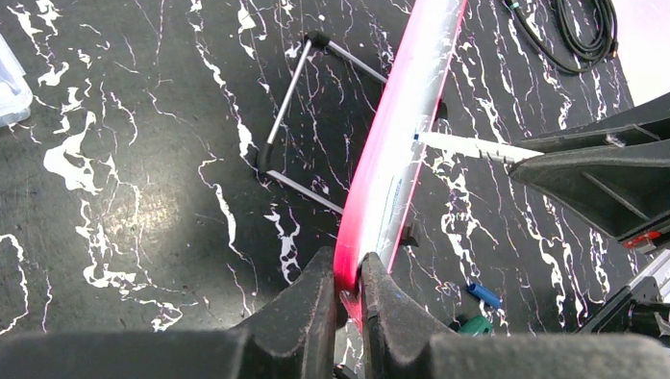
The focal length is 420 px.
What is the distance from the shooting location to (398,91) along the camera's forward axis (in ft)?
0.392

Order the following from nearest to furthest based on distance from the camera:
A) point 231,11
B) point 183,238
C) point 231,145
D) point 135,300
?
point 135,300
point 183,238
point 231,145
point 231,11

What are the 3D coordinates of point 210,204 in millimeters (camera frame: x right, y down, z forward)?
(-97, 12, 329)

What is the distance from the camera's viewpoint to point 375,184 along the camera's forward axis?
4.41 inches

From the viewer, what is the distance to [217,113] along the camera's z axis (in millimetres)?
346

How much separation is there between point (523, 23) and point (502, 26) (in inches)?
1.81

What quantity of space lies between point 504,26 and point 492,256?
319 mm

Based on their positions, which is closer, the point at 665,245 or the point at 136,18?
the point at 665,245

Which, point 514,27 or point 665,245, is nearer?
point 665,245

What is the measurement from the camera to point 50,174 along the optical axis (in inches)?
11.11

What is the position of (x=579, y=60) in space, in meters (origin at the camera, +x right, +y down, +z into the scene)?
(0.391, -0.207, 0.650)

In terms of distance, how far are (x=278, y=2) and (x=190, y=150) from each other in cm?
16.9

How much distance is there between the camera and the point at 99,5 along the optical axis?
318 millimetres

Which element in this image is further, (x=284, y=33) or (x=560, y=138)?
(x=284, y=33)

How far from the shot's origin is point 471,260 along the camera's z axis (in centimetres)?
45.4

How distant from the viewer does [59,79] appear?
11.62 inches

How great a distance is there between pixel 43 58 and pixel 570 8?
0.724 metres

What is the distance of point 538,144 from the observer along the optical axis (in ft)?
0.749

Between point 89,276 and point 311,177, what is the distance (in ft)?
0.611

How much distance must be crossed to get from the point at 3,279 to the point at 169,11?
226 millimetres

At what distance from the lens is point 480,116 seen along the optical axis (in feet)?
1.658

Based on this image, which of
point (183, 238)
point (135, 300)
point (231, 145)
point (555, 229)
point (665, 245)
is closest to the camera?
point (665, 245)

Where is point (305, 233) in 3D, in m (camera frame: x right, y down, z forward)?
(-0.026, 0.038, 0.364)
